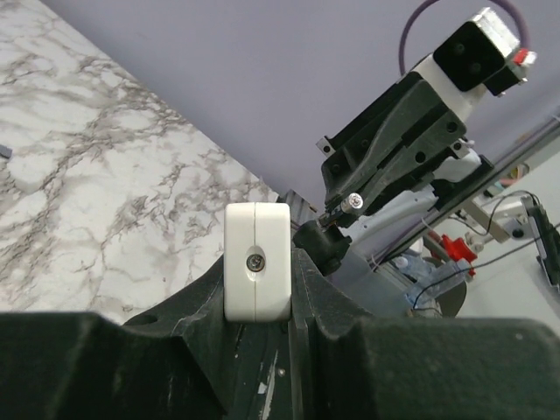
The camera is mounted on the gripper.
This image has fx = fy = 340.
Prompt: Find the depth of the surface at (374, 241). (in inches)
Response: 35.2 in

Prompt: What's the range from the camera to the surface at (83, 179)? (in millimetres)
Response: 489 mm

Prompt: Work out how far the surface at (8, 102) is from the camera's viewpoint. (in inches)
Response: 19.3 in

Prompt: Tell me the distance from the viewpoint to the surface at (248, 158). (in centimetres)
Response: 84.6 cm

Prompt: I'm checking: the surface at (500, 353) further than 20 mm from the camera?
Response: Yes

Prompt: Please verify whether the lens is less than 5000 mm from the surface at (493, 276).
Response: Yes

